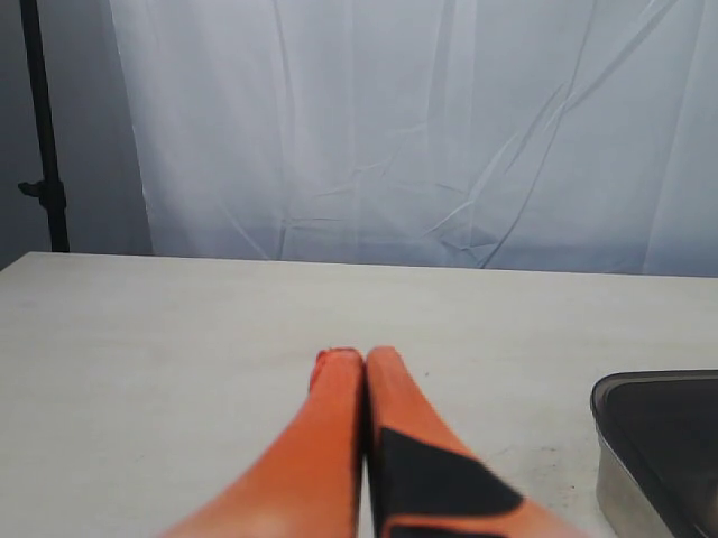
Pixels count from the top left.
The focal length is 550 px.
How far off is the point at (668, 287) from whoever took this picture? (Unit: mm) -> Along the camera's viewing axis, the point at (668, 287) is 694 millimetres out.
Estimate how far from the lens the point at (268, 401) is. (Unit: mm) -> Looking through the camera, the point at (268, 401) is about 459 millimetres away.
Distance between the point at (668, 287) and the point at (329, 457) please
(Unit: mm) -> In the real scene, the point at (668, 287) and the point at (329, 457) are separated by 731 millimetres, point to point.
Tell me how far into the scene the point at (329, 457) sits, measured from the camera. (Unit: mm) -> The point at (329, 457) lies at roughly 76 millimetres from the camera.
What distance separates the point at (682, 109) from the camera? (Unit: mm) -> The distance from the camera to the point at (682, 109) is 685 millimetres.
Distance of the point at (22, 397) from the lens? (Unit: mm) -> The estimated depth of the point at (22, 397) from the camera is 457 millimetres.
